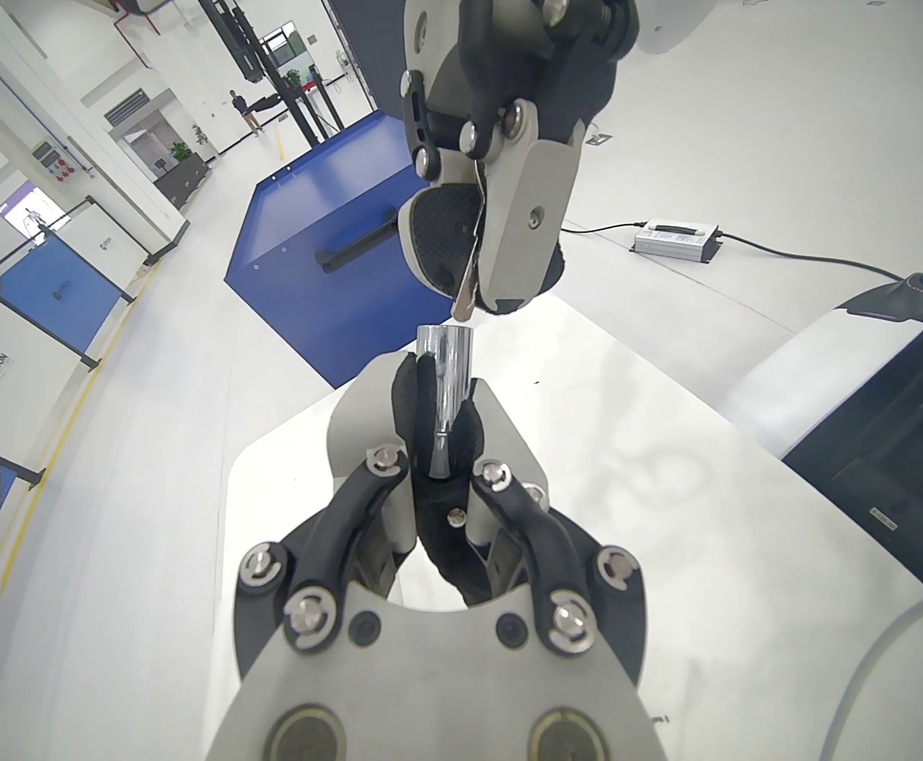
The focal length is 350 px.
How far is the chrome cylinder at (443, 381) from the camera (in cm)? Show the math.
Physical size ≈ 4.9 cm
Edges: (443, 324), (443, 478)
Apparent size = 478 − 324 = 154 px
Depth = focal length × physical size / apparent size = 350 × 4.9 / 154 = 11.1 cm
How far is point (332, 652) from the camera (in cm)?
5.5
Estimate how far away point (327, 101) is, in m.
3.384
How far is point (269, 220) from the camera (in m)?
0.642
